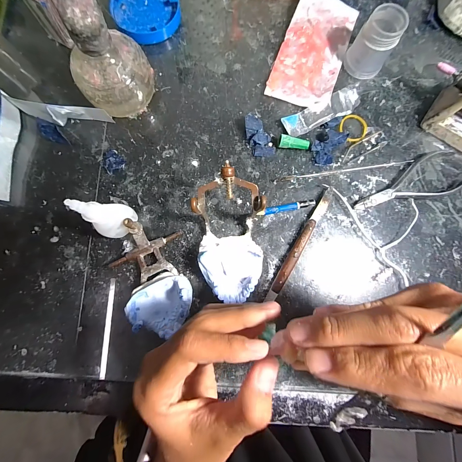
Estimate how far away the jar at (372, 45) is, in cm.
25.1
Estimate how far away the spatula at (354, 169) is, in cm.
25.4
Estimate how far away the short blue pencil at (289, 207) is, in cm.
24.7
